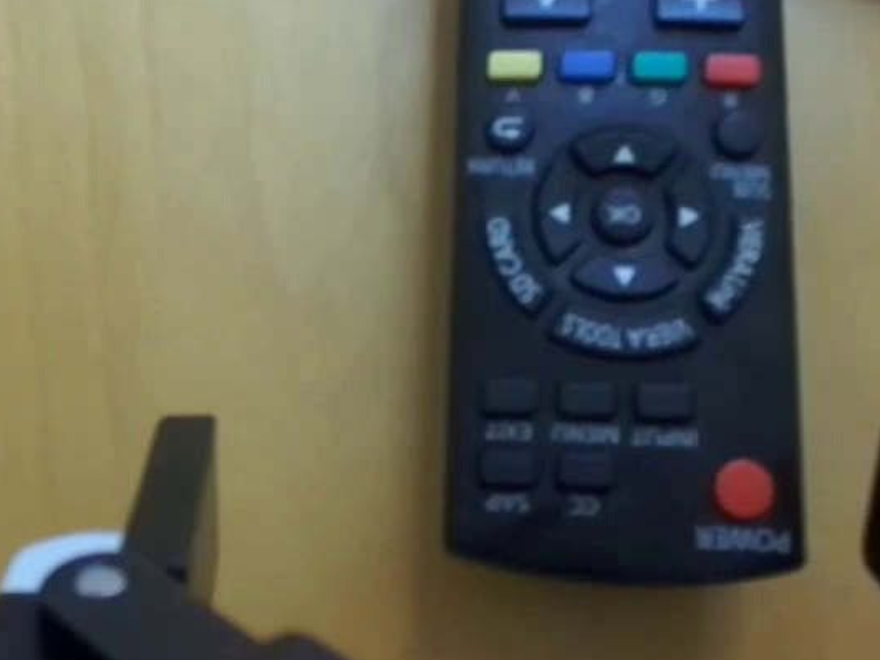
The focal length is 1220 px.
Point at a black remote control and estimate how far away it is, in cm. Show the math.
Position in the image: (627, 382)
Edges: (456, 156), (788, 156)
Apparent size = 788 - 456 = 332 px
Actual size ≈ 4.7 cm
Distance from the camera = focal length · actual size / apparent size = 1220 · 4.7 / 332 = 17.3 cm
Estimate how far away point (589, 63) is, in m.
0.178
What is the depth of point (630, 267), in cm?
16.9
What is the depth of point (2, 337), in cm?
20.1
